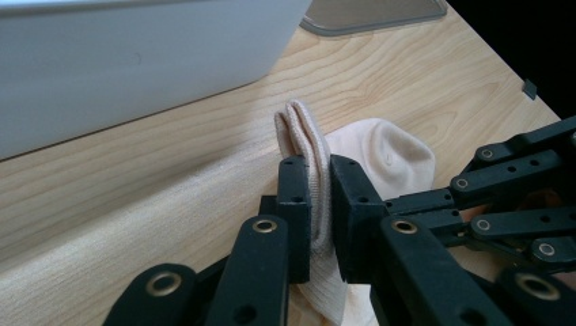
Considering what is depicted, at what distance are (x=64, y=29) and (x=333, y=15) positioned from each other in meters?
0.253

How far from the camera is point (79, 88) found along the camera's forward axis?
110mm

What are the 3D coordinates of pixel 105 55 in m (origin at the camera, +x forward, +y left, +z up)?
(0.103, 0.064, 0.038)

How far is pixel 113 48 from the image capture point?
0.102 meters

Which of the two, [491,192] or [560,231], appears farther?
[491,192]

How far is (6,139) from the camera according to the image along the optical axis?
0.368ft

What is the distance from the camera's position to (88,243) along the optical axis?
0.122m

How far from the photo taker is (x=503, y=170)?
13.8 centimetres

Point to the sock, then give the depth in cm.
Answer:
(379,154), 20.7 cm

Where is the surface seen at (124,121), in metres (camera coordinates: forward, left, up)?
(0.149, 0.083, 0.021)

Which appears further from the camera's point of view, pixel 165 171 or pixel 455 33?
pixel 455 33

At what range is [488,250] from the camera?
0.129 m

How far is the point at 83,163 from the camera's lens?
5.34 inches

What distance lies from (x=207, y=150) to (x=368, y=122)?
0.117 m

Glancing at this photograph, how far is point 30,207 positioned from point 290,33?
0.152m

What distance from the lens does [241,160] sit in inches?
6.75

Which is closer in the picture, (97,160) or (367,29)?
(97,160)

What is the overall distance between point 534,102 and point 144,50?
504 millimetres
